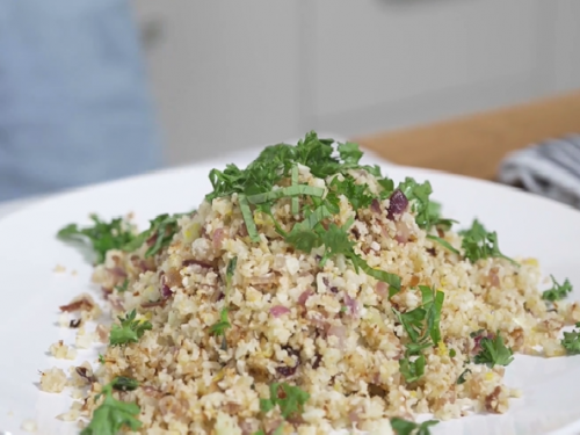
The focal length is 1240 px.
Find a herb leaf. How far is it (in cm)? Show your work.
Pixel: (100, 236)
Edges: (57, 234), (135, 236)
Span in the image = sqrt((135 - 57)^2 + (236 - 234)^2) = 78 px
Actual span: about 3.1 cm
Distance = focal length * actual span / span in the image = 1240 * 3.1 / 78 = 49.3 cm
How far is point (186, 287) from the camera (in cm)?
41.7
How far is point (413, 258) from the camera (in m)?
0.43
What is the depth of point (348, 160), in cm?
45.6
